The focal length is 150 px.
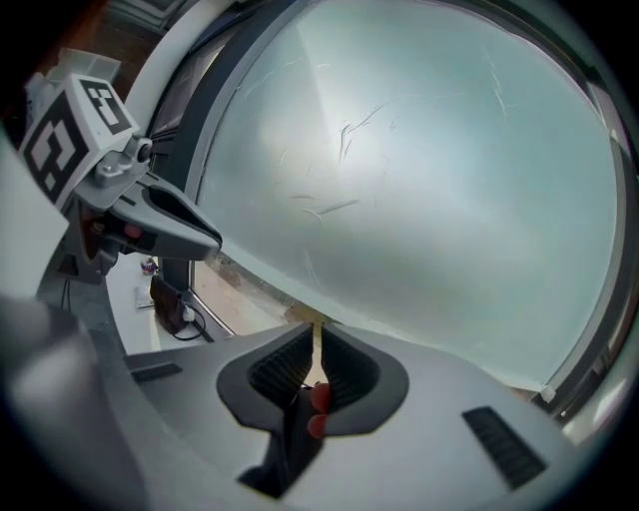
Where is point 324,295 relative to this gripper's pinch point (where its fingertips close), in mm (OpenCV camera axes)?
(21, 44, 218)

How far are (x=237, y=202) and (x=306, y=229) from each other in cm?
22.9

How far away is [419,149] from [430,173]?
0.050 metres

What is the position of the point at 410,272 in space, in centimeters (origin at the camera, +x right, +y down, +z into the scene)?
(17.5, 3.9, 25.8)

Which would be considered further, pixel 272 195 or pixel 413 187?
pixel 272 195

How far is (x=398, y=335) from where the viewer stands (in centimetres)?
28.2

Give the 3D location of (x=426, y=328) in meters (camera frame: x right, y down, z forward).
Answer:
(0.230, 0.163, 0.260)

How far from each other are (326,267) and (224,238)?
1.090 feet

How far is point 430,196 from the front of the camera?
0.740ft

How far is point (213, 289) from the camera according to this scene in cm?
70.8

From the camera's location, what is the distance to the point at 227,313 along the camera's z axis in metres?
0.672

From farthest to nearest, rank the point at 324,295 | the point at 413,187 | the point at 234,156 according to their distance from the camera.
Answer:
the point at 234,156 → the point at 324,295 → the point at 413,187

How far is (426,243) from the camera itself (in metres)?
0.241

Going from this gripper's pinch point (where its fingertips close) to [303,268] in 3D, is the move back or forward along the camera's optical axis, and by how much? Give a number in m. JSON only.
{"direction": "forward", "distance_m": 0.227}

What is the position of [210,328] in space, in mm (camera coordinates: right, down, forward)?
(-413, 293, 466)

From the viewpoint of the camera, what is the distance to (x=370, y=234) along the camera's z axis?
273 millimetres

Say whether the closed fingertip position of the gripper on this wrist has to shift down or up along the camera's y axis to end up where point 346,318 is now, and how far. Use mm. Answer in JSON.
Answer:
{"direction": "down", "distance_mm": 95}

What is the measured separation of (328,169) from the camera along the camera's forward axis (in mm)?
280

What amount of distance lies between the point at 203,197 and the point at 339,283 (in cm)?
53.9

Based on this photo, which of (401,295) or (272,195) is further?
(272,195)

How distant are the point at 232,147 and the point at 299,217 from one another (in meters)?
0.331

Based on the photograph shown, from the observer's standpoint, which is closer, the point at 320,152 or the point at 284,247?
the point at 320,152

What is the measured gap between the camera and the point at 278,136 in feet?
1.012

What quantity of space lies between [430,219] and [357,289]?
19.5cm

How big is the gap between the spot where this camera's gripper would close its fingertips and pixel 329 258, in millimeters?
208

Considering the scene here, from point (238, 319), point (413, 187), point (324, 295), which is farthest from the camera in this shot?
point (238, 319)

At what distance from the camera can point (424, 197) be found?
23.0cm
